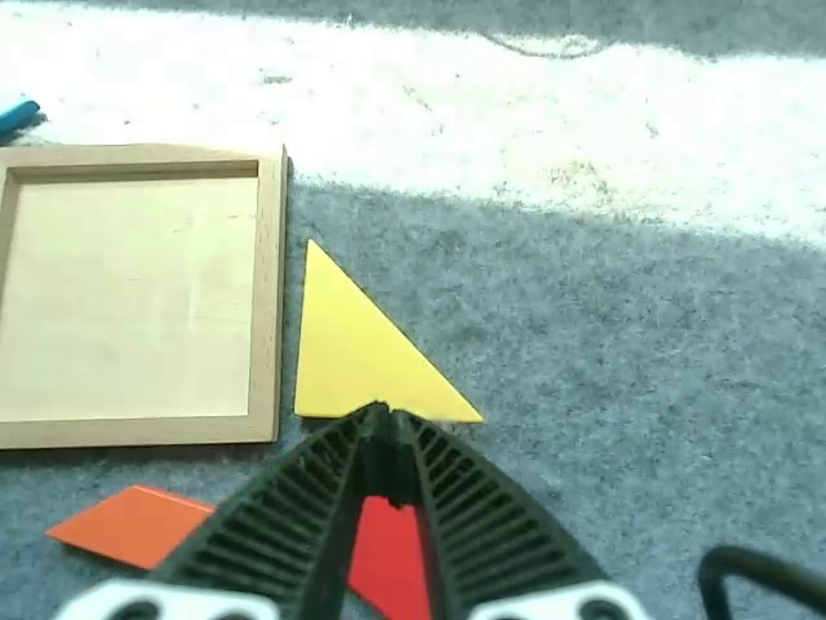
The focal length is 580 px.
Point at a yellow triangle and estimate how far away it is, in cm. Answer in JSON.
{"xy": [356, 358], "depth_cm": 21.0}
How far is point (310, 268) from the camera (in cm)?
21.9
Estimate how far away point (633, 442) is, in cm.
21.0
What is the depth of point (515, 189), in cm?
23.6
